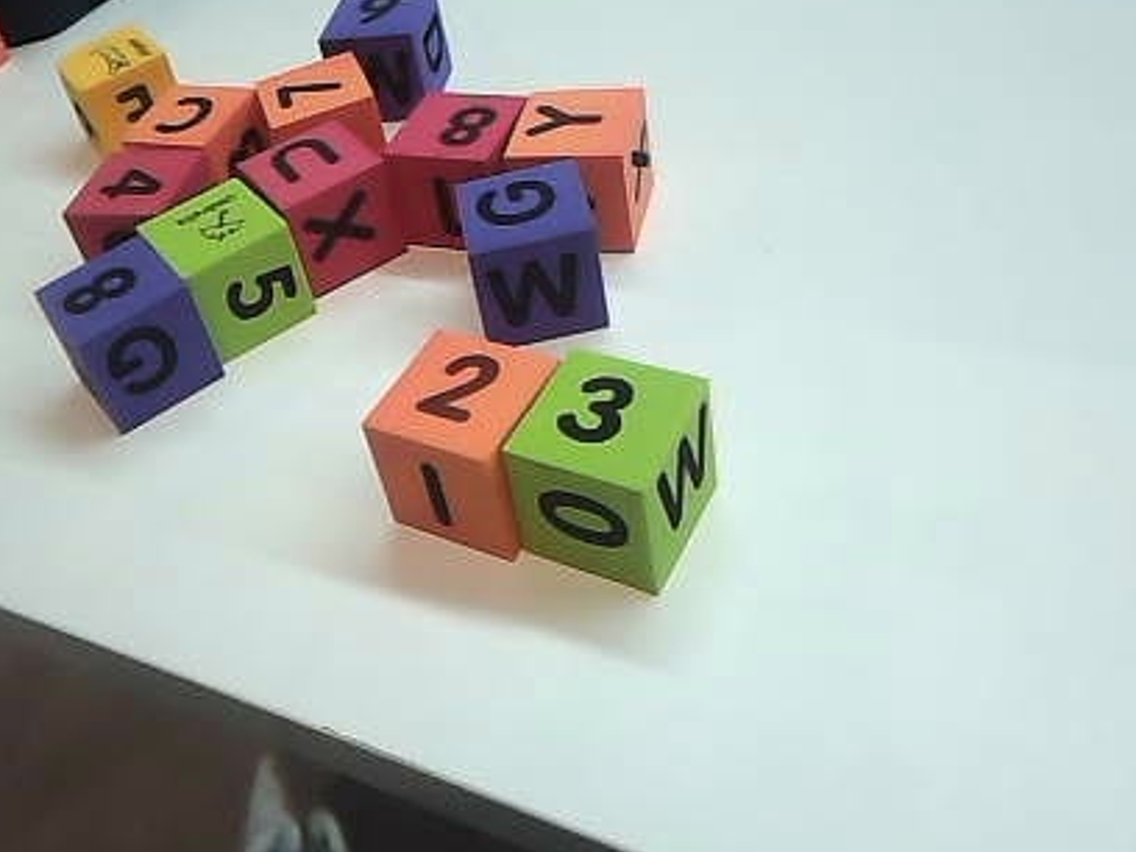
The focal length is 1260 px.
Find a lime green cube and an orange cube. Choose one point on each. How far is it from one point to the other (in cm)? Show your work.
Lime green cube: at (611, 469), depth ≈ 38.4 cm
Orange cube: at (458, 438), depth ≈ 40.7 cm
Difference in the image plane ≈ 4.6 cm
Depth difference = 40.7 − 38.4 = 2.3 cm
Distance = √(difference in the image plane² + depth difference²) = √(4.6² + 2.3²) = 5.1 cm
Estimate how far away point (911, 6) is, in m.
0.640
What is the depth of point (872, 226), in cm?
51.9
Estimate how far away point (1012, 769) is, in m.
0.341
